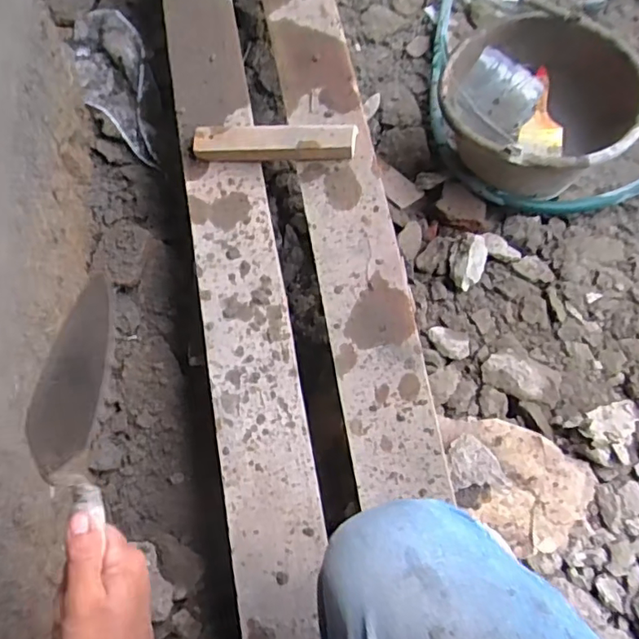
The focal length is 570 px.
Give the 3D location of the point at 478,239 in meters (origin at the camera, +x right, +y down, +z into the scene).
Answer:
(0.240, -0.122, 0.870)

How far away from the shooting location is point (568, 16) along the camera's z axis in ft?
2.758

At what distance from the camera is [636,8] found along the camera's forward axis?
1.247 m

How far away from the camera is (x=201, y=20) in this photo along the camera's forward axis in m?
0.889

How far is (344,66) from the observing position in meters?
0.816

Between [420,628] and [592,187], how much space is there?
84.8 centimetres

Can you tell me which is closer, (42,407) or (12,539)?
(42,407)

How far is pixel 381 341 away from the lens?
2.337ft

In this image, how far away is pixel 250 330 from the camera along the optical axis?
731 mm

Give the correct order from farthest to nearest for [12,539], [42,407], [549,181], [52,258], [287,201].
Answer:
[287,201], [549,181], [52,258], [12,539], [42,407]

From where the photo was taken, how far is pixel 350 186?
0.769 m

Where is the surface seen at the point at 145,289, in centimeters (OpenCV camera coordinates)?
(-27.9, -4.8, 89.7)

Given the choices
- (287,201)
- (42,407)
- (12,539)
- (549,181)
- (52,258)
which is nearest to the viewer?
(42,407)

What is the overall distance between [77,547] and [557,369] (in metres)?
0.636

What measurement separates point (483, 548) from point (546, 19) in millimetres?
790

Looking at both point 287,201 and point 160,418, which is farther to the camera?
point 287,201

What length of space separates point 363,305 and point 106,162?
57.6 cm

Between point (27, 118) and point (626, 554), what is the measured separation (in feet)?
3.047

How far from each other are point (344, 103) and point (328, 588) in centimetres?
62.5

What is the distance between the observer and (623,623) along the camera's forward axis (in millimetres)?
655

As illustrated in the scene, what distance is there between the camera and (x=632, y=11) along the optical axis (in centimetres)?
124.3

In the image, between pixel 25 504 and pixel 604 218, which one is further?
pixel 604 218

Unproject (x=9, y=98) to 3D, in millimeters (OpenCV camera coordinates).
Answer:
(-400, -285, 709)
